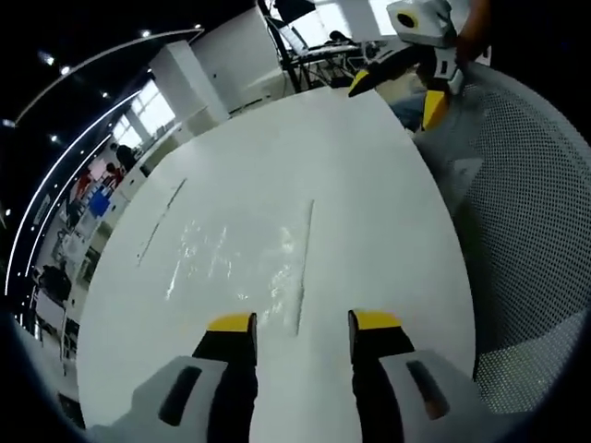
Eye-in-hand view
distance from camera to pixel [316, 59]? 60.0cm
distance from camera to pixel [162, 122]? 343.3cm
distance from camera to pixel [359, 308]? 16.1cm
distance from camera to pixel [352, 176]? 26.8cm
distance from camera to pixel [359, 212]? 22.6cm
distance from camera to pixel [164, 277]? 28.1cm
